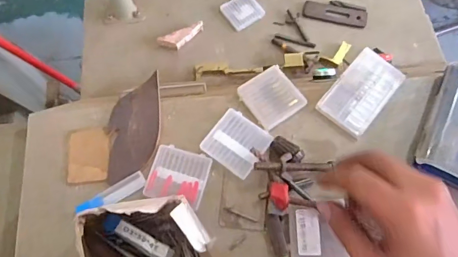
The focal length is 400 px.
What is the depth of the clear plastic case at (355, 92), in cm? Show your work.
Edges: (384, 59), (334, 123)
True size ≈ 8.4 cm
Apparent size = √((384 - 334)² + (123 - 59)²) = 81 px
Depth = focal length × true size / apparent size = 400 × 8.4 / 81 = 41.5 cm
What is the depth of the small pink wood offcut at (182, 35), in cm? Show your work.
Edges: (158, 43), (203, 25)
True size ≈ 7.4 cm
Apparent size = √((203 - 158)² + (43 - 25)²) = 48 px
Depth = focal length × true size / apparent size = 400 × 7.4 / 48 = 61.7 cm
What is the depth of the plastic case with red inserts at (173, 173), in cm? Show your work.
Edges: (150, 168), (206, 184)
True size ≈ 5.6 cm
Apparent size = √((206 - 150)² + (184 - 168)²) = 58 px
Depth = focal length × true size / apparent size = 400 × 5.6 / 58 = 38.6 cm
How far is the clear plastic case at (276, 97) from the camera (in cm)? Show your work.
Edges: (254, 76), (288, 118)
True size ≈ 5.6 cm
Apparent size = √((288 - 254)² + (118 - 76)²) = 54 px
Depth = focal length × true size / apparent size = 400 × 5.6 / 54 = 41.5 cm
